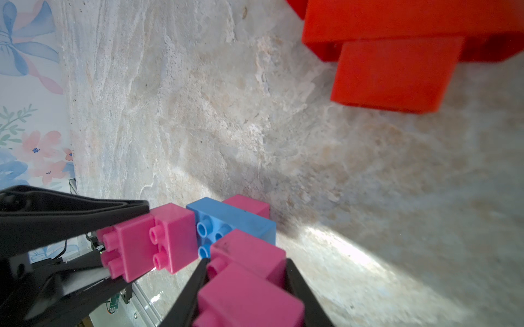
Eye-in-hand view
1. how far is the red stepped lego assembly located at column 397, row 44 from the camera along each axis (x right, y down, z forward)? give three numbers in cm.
[4.6, -3.5, 5.7]
